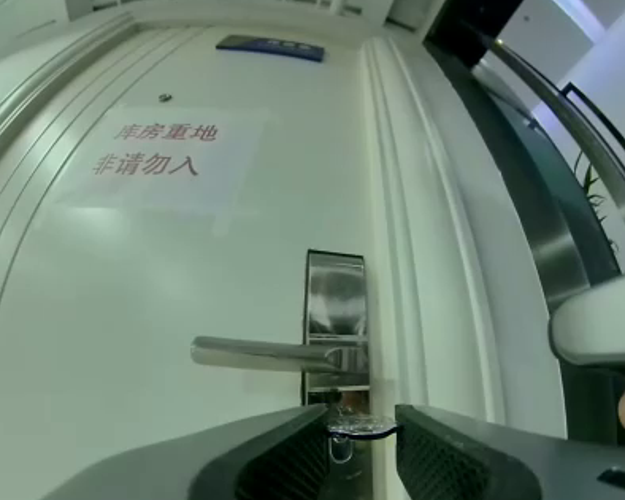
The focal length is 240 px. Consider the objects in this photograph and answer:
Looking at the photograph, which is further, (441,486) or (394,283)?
(394,283)

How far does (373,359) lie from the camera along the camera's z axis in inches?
8.62

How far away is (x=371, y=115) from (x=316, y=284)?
13.90 inches

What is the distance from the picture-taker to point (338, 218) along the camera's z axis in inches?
12.21

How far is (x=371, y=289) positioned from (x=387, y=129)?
0.288 meters

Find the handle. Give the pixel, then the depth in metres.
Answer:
(262,354), 0.160 metres

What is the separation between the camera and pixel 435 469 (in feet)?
0.200

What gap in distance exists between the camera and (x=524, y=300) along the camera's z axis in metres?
0.260

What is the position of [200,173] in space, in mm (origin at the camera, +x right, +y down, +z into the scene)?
(-152, -105, 321)

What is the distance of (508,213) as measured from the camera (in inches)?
13.99

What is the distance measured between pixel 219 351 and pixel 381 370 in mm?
151

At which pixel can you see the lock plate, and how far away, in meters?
[337, 303], 0.244 meters

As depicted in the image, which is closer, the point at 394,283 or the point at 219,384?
the point at 219,384

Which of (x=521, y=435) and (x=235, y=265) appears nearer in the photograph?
(x=521, y=435)

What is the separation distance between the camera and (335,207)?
0.319 meters

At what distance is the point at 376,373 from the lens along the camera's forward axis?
209mm

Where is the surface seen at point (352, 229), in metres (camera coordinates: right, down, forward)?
(0.051, -0.027, 0.303)

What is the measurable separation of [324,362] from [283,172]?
0.863ft

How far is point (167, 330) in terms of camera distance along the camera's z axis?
0.215 meters
